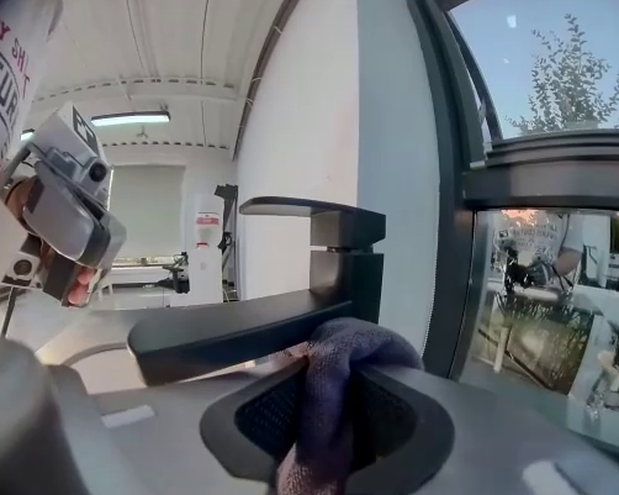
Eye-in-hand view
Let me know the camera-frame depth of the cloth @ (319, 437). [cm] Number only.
7.4

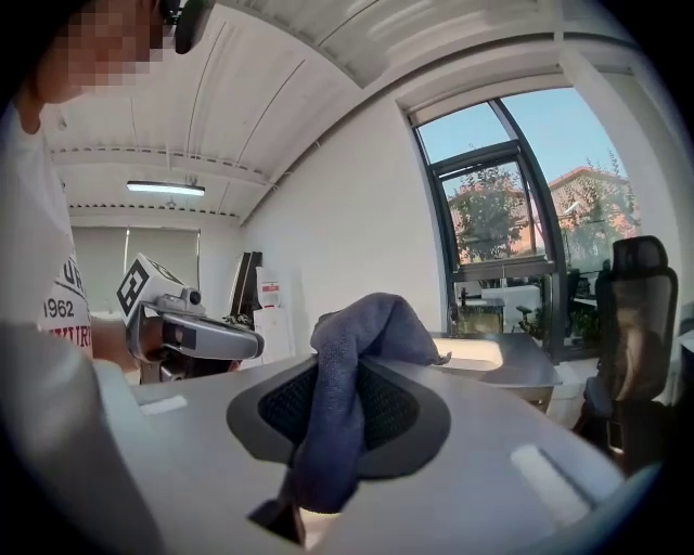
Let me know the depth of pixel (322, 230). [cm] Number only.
170.8

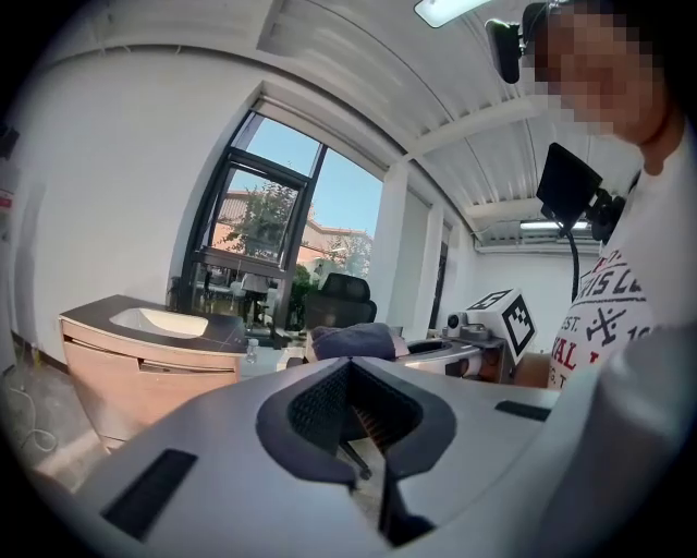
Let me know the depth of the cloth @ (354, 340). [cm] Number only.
15.5

